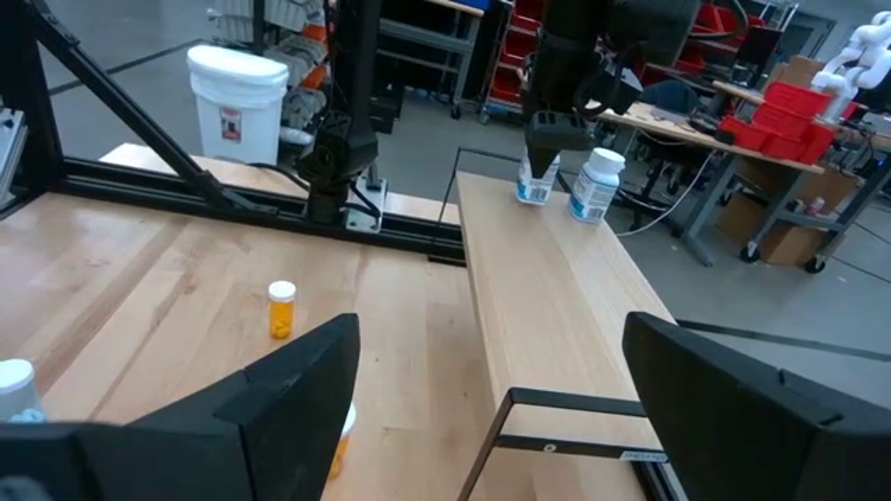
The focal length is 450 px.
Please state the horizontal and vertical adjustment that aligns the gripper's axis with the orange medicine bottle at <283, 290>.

You'd move 0.177 m left and 0.139 m down.

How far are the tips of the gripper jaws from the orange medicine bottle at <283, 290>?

The gap is 0.387 m.

